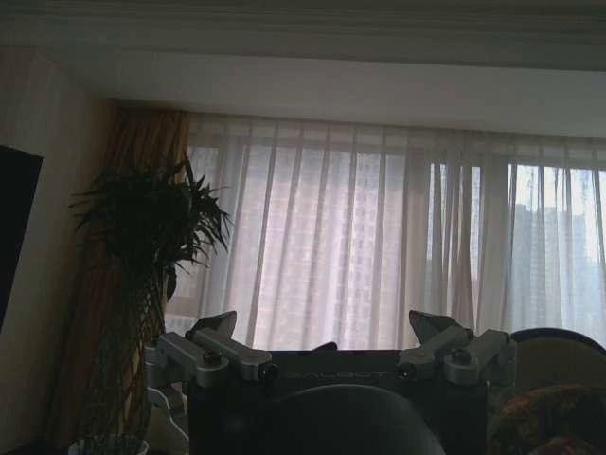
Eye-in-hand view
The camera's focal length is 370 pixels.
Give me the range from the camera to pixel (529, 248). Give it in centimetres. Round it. 241 centimetres
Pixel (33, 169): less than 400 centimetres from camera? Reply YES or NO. YES
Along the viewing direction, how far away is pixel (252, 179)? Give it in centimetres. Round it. 261 centimetres
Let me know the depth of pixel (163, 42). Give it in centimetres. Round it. 184 centimetres
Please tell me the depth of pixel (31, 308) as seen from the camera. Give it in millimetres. 2077 millimetres
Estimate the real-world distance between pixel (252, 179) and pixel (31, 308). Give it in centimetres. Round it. 151 centimetres
